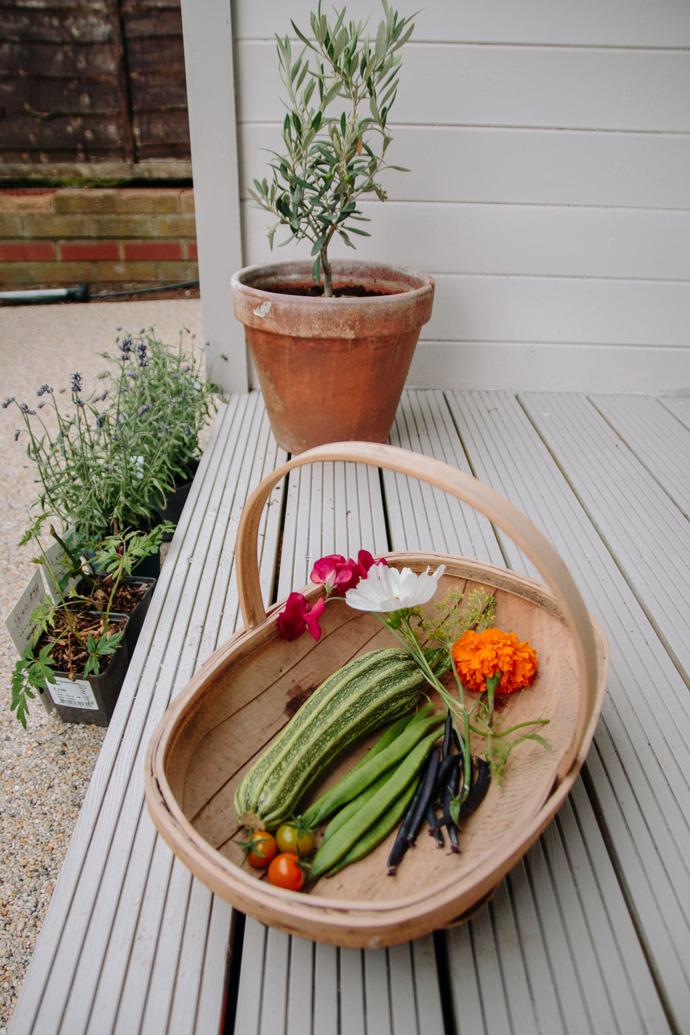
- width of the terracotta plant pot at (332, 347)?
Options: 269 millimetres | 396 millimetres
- 269 millimetres
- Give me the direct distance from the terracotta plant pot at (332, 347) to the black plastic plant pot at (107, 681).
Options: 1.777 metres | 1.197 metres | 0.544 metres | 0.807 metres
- 0.544 metres
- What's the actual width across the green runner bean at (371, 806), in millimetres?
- 14 millimetres
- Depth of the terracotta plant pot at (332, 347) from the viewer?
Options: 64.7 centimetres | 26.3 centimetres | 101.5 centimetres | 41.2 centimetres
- 101.5 centimetres
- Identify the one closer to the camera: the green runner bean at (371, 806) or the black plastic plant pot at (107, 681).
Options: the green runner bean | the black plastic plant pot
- the green runner bean
